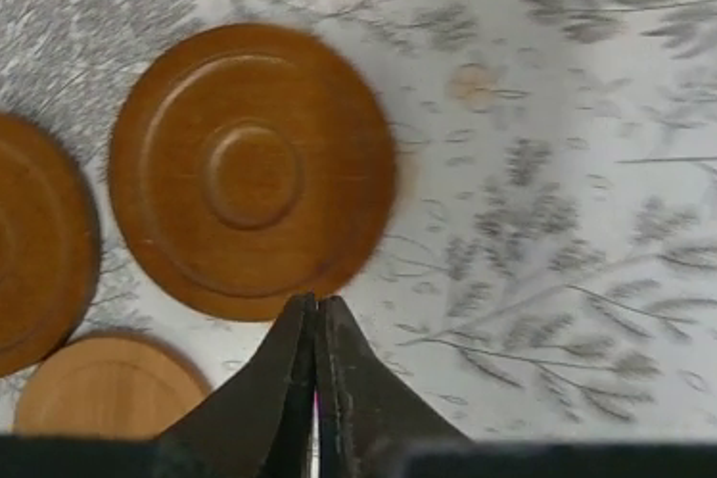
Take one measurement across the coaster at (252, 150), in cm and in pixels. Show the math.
Real span ≈ 10.7 cm
Edges: (120, 225), (383, 113)
Apparent span = √((383 − 120)² + (225 − 113)²) = 286 px
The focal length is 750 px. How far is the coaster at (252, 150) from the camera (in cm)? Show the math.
Distance = focal length × real span / apparent span = 750 × 10.7 / 286 = 28.1 cm
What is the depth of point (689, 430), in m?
0.26
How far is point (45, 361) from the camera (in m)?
0.29
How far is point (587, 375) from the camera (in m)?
0.26
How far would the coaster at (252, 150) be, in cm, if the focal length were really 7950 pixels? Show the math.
Distance = focal length × real span / apparent span = 7950 × 10.7 / 286 = 297.4 cm
